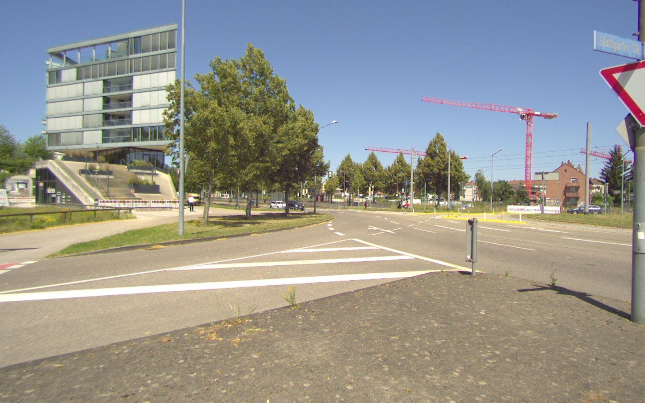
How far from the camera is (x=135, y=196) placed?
1790 inches

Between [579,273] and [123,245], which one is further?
[123,245]

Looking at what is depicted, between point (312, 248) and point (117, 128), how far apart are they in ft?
228

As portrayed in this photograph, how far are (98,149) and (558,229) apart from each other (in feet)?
249

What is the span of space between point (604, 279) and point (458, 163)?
6943 cm

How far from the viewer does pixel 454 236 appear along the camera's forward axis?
13.4 metres

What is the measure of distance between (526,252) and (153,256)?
9.87 m

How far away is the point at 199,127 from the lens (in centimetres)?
2087

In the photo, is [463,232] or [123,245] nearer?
[463,232]

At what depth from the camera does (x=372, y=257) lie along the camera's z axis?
8898mm

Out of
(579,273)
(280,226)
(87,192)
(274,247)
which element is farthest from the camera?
(87,192)

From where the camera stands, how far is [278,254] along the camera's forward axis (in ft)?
30.0

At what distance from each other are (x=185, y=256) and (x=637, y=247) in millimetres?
12925

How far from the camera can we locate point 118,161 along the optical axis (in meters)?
57.7

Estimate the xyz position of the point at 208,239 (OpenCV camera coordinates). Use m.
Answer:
(-4.00, 1.28, 12.55)

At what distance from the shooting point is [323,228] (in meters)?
17.1

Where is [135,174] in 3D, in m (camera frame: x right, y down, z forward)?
(-25.66, -3.52, 48.92)

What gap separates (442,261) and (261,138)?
886 inches

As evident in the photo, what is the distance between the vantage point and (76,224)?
668 inches

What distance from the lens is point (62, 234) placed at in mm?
13166

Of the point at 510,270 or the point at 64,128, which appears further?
the point at 64,128

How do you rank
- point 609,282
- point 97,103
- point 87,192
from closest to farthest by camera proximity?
1. point 609,282
2. point 87,192
3. point 97,103

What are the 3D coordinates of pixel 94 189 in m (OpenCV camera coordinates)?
(-28.40, -1.38, 44.29)
